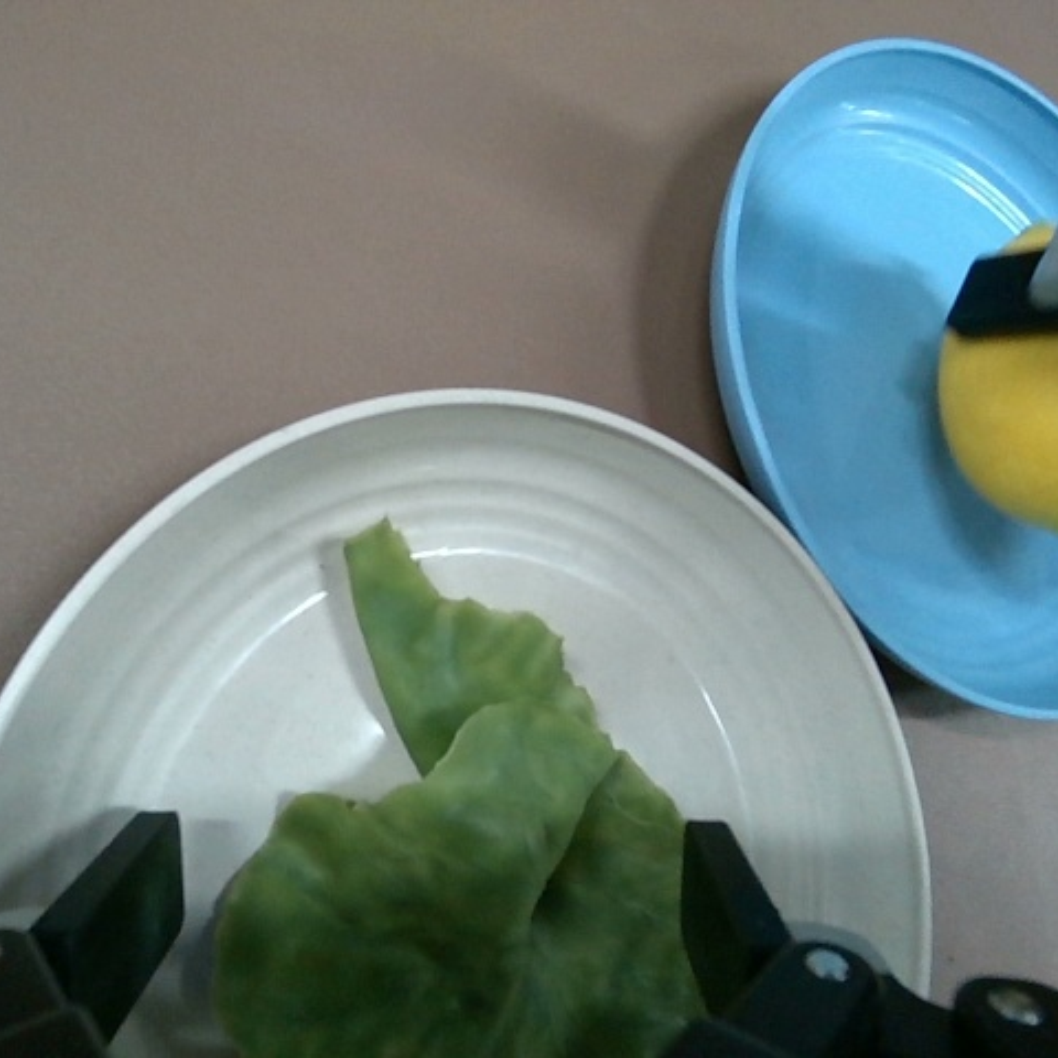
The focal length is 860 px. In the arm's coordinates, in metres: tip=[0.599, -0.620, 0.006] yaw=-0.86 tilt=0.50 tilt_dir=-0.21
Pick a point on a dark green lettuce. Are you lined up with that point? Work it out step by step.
Dark green lettuce: pixel (459, 882)
Spot straight below the gripper: (433, 861)
Offset right in the picture ≈ 0.001 m
Offset up in the picture ≈ -0.002 m
Picture right, in the arm's axes = (cos(yaw), sin(yaw)) = (cos(-0.86), sin(-0.86)) = (0.652, -0.758)
Picture up, in the arm's axes = (-sin(yaw), cos(yaw)) = (0.758, 0.652)
Move = offset right × picture right + offset up × picture up = 0.001 × (0.652, -0.758) + (-0.002) × (0.758, 0.652) = (-0.001, -0.002) m
Goal = tip + move = (0.599, -0.620) + (-0.001, -0.002) = (0.598, -0.622) m
Length of the move = √((-0.001)² + (-0.002)²) = 0.002 m
Lined up (within 0.02 m)? 0.002 < 0.02, so yes
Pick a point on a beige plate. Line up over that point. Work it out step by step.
Beige plate: pixel (192, 640)
Spot straight below the gripper: (433, 861)
Offset right in the picture ≈ -0.046 m
Offset up in the picture ≈ 0.043 m
Picture right, in the arm's axes = (cos(yaw), sin(yaw)) = (cos(-0.86), sin(-0.86)) = (0.652, -0.758)
Picture up, in the arm's axes = (-sin(yaw), cos(yaw)) = (0.758, 0.652)
Move = offset right × picture right + offset up × picture up = -0.046 × (0.652, -0.758) + 0.043 × (0.758, 0.652) = (0.003, 0.063) m
Goal = tip + move = (0.599, -0.620) + (0.003, 0.063) = (0.602, -0.557) m
Length of the move = √(0.003² + 0.063²) = 0.063 m
Lined up before the move (within 0.02 m)? 0.063 ≥ 0.02, so no
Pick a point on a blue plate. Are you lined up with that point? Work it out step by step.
Blue plate: pixel (834, 331)
Spot straight below the gripper: (433, 861)
Offset right in the picture ≈ 0.124 m
Offset up in the picture ≈ 0.135 m
Picture right, in the arm's axes = (cos(yaw), sin(yaw)) = (cos(-0.86), sin(-0.86)) = (0.652, -0.758)
Picture up, in the arm's axes = (-sin(yaw), cos(yaw)) = (0.758, 0.652)
Move = offset right × picture right + offset up × picture up = 0.124 × (0.652, -0.758) + 0.135 × (0.758, 0.652) = (0.183, -0.006) m
Goal = tip + move = (0.599, -0.620) + (0.183, -0.006) = (0.782, -0.626) m
Length of the move = √(0.183² + (-0.006)²) = 0.183 m
Lined up (within 0.02 m)? 0.183 ≥ 0.02, so no
